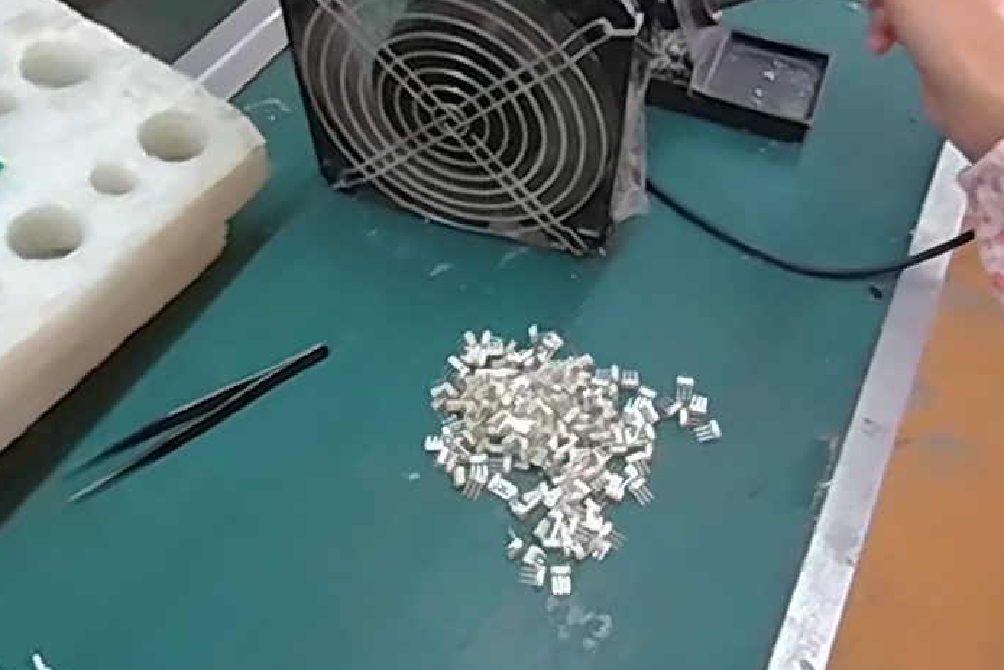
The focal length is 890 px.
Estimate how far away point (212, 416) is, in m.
0.378
